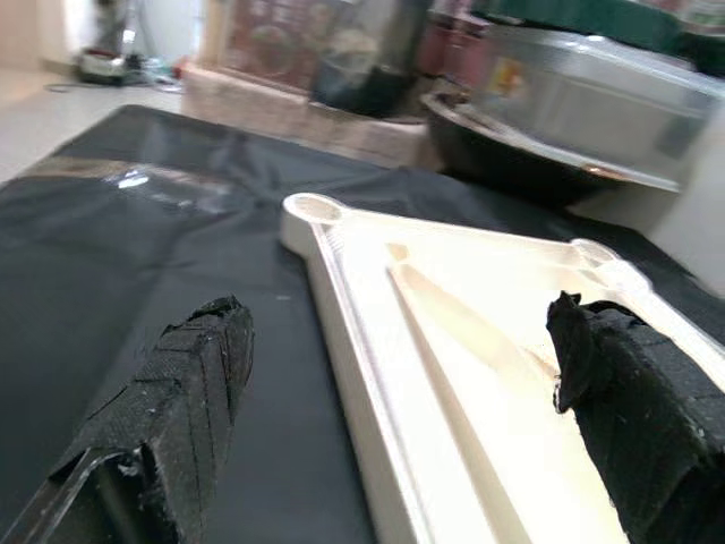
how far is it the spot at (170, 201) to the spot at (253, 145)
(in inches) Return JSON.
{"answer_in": 8.2}
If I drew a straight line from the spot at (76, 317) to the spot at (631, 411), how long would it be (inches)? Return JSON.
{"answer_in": 11.3}
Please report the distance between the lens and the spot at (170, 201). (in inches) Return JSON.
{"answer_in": 16.0}
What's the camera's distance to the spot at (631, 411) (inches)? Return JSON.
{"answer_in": 2.9}
